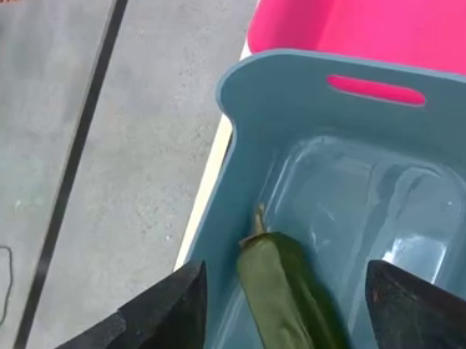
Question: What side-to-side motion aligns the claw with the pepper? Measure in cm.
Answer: right 1.6 cm

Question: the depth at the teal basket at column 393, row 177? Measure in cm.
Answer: 22.8 cm

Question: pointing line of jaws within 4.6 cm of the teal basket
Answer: no

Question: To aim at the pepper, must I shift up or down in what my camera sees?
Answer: down

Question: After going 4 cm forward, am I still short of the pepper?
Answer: yes

